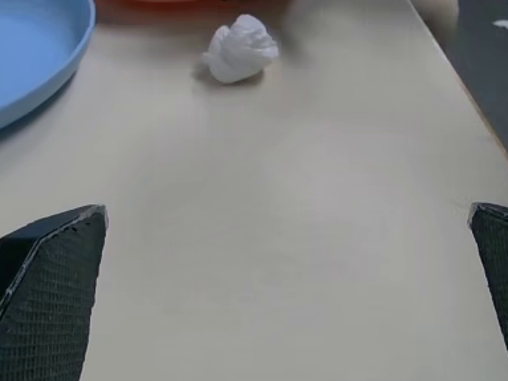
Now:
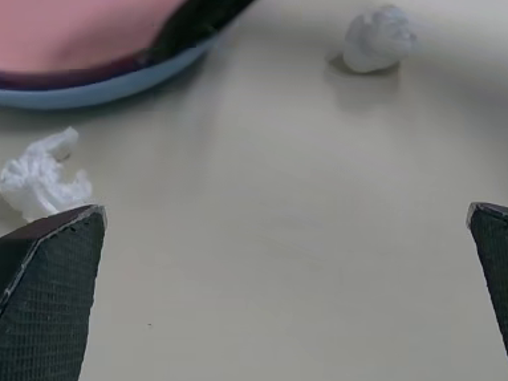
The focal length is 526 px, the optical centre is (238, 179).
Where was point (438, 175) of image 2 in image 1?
[307, 175]
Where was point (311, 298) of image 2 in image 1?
[192, 315]
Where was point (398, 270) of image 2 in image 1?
[275, 274]
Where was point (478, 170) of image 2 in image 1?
[344, 165]
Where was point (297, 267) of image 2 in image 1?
[177, 287]
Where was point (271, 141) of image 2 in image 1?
[143, 162]
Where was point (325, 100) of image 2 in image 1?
[195, 114]
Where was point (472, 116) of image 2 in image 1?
[336, 113]
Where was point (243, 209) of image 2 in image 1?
[119, 235]
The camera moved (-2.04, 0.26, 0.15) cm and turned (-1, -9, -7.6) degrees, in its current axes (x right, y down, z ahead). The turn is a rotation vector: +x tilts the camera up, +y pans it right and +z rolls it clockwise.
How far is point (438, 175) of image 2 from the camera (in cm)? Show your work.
Same point in image 1: (307, 175)
Lens distortion: small
Without the rotation = (307, 175) rotated by (1, 9, 7.6) degrees = (394, 181)
Shift in x = 394 - 438 = -44 px
Pixels from centre = 394 - 238 = 156 px
Depth = (focal length · move right - pixels from centre · move ahead) / shift = (526 · (-2.04) - 156 · 0.15) / (-44) = (-1073.04 - 23.4) / (-44) = -1096.44 / (-44) = 24.9 cm
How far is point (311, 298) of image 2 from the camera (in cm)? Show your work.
Same point in image 1: (192, 315)
Lens distortion: small
Without the rotation = (192, 315) rotated by (1, 9, 7.6) degrees = (258, 303)
Shift in x = 258 - 311 = -53 px
Pixels from centre = 258 - 238 = 20 px
Depth = (focal length · move right - pixels from centre · move ahead) / shift = (526 · (-2.04) - 20 · 0.15) / (-53) = (-1073.04 - 3) / (-53) = -1076.04 / (-53) = 20.3 cm
